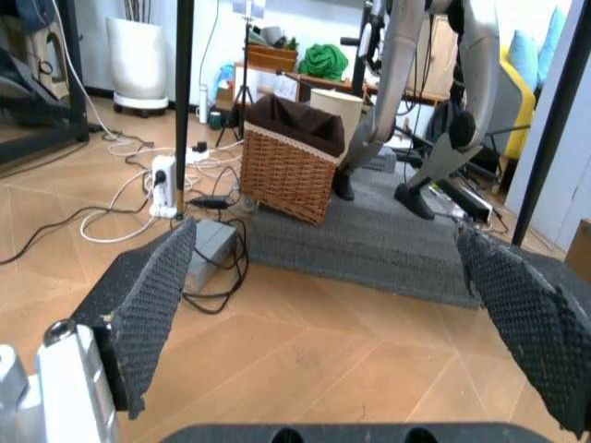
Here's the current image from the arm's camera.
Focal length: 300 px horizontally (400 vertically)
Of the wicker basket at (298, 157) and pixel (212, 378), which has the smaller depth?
Pixel (212, 378)
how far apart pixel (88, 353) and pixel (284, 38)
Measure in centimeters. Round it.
About 235 centimetres
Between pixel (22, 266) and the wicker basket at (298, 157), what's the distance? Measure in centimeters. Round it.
About 81 centimetres
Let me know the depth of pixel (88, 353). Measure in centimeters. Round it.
About 7 centimetres
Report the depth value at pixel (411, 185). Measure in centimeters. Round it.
About 122 centimetres
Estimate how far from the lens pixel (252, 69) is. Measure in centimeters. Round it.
About 218 centimetres
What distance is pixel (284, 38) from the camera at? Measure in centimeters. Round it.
About 218 centimetres
